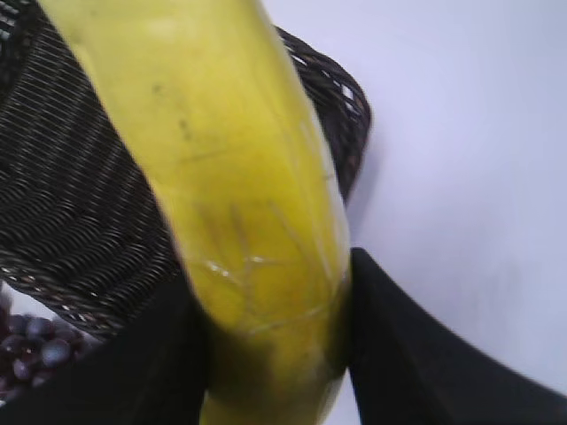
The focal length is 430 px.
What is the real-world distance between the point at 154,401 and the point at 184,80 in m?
0.048

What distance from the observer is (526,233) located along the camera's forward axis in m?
0.300

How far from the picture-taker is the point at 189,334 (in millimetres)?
87

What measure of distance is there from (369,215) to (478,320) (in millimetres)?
101

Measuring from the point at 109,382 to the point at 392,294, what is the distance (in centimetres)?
5.7

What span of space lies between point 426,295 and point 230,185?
26.6cm

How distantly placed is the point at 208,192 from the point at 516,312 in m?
0.289

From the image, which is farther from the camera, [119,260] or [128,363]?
[119,260]

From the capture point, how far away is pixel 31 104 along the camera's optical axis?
38.4 cm

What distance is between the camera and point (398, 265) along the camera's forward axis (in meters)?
0.313

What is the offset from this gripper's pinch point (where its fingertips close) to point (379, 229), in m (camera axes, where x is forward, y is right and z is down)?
(0.198, 0.070, -0.001)

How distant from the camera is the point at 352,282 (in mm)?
102

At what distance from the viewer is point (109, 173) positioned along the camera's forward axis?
36.3 centimetres

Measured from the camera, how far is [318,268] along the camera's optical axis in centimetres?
8.5

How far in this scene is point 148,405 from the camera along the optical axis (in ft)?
0.204

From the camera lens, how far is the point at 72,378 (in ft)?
0.218

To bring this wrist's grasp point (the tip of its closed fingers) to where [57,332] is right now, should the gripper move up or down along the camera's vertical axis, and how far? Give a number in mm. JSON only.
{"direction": "down", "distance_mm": 84}

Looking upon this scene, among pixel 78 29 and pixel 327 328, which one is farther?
pixel 327 328

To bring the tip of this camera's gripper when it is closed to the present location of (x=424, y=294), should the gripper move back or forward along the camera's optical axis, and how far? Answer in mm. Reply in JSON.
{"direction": "forward", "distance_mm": 185}

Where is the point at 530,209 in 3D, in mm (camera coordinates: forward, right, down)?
(302, 168, 9)

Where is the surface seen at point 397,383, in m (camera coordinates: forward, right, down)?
(0.072, 0.018, 0.031)

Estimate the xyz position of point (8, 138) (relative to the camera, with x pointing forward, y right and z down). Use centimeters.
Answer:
(38.4, -24.2, -5.1)

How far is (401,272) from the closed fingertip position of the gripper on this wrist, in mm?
210

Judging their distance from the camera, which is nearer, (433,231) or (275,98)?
(275,98)

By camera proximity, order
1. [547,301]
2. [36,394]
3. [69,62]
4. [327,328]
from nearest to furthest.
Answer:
1. [36,394]
2. [327,328]
3. [547,301]
4. [69,62]

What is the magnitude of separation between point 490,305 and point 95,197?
12.29 inches

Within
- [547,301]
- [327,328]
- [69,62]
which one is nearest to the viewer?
[327,328]
